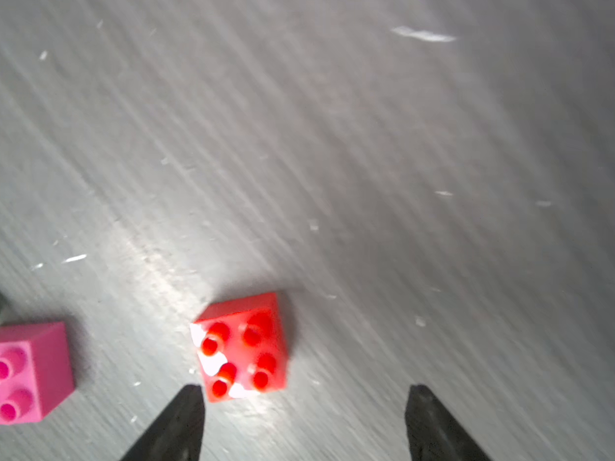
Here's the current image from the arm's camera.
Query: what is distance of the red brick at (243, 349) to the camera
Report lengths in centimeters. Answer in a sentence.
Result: The distance between the lens and the red brick at (243, 349) is 12.8 cm.
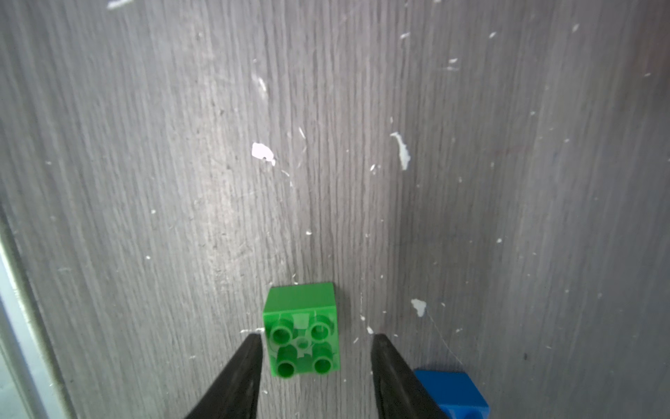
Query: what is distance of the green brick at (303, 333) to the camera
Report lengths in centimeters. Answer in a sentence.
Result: The distance between the lens and the green brick at (303, 333) is 9.8 cm.
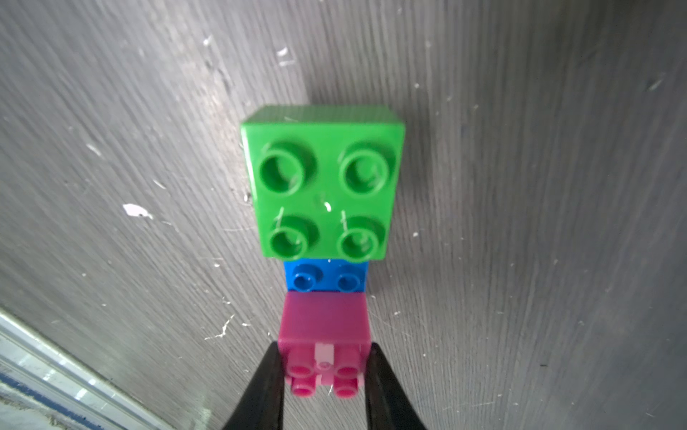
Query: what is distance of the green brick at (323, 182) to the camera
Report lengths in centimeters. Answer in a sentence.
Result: The distance between the lens and the green brick at (323, 182) is 6.0 cm.
